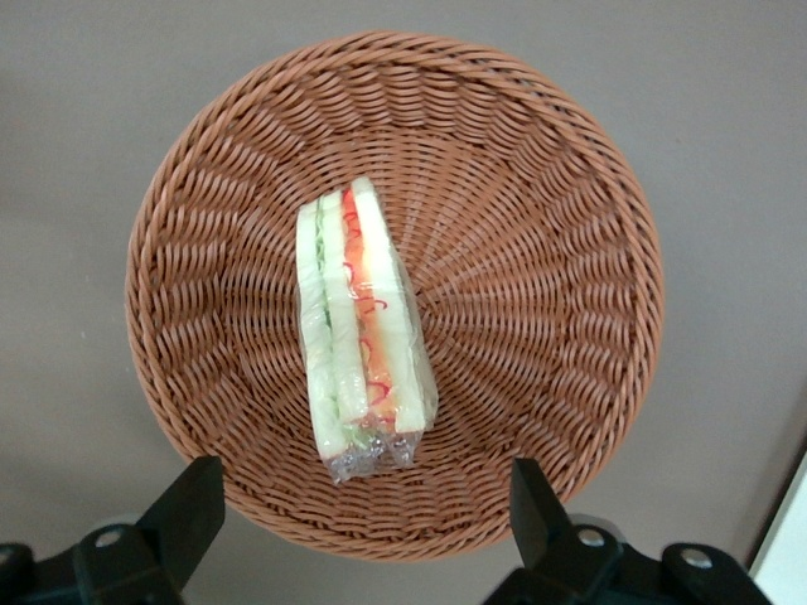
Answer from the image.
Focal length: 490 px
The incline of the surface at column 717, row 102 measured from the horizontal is 0°.
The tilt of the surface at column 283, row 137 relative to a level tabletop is 61°.
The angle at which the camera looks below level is 80°.
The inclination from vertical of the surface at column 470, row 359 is 86°.
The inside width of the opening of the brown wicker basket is 27.1 cm.
